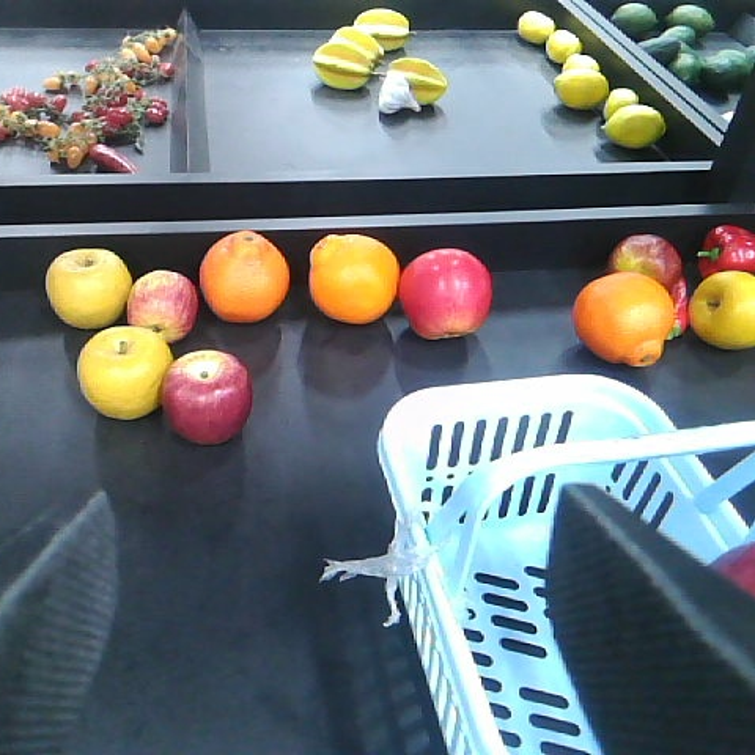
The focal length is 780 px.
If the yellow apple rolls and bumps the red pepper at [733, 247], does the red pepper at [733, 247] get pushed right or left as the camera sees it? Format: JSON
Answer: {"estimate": "right"}
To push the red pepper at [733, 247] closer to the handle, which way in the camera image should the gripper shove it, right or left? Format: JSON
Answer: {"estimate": "left"}
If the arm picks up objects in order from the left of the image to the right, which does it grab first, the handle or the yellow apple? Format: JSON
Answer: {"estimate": "the yellow apple"}
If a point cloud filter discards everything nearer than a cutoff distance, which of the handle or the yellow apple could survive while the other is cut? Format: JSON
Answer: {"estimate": "the yellow apple"}
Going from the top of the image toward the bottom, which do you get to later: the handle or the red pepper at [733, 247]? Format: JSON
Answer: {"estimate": "the handle"}
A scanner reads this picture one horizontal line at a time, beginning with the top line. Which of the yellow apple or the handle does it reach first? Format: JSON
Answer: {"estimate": "the yellow apple"}
